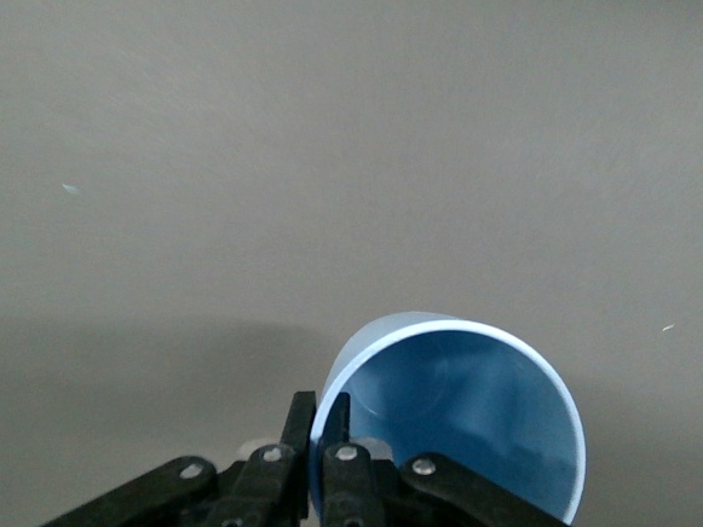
the point at 237,179 distance from lens ... 33.7cm
depth to the point at 288,277 ... 34.2cm
viewer distance to the point at 548,259 ... 34.5cm
the point at 209,303 depth from viewpoint ... 34.2cm
camera depth of the point at 266,5 ... 32.8cm
the point at 170,4 depth estimate ... 32.7cm
the point at 442,247 z distance from camera ... 34.3cm
